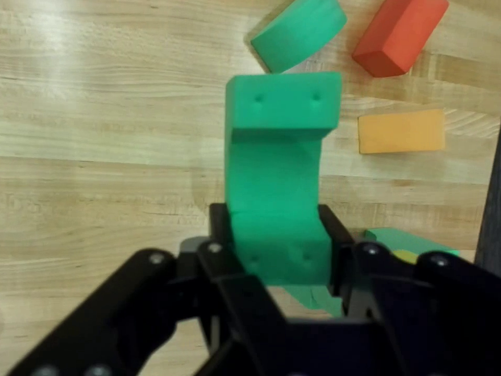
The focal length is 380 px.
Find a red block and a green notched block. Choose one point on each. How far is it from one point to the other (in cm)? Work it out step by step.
Red block: at (406, 19), depth ~ 32.6 cm
Green notched block: at (283, 106), depth ~ 13.7 cm
Offset in the image plane ~ 18.5 cm
Depth offset = 32.6 - 13.7 = 18.9 cm
Total distance = sqrt(offset in the image plane**2 + depth offset**2) = sqrt(18.5**2 + 18.9**2) = 26.4 cm
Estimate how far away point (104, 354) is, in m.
0.082
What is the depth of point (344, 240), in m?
0.135
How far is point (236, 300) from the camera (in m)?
0.092
